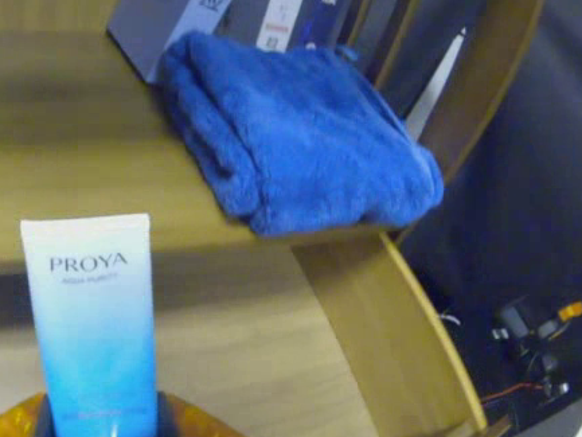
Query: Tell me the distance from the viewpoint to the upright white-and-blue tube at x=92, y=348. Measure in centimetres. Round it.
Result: 10
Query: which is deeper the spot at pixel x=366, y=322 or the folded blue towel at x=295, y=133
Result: spot at pixel x=366, y=322
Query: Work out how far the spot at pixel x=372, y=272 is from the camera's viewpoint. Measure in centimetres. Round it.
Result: 35
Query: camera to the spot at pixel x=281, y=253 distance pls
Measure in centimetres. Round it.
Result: 42
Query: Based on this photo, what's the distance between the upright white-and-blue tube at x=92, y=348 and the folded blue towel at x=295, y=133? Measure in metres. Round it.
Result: 0.18
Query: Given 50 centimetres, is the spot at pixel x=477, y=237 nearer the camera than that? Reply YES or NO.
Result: NO
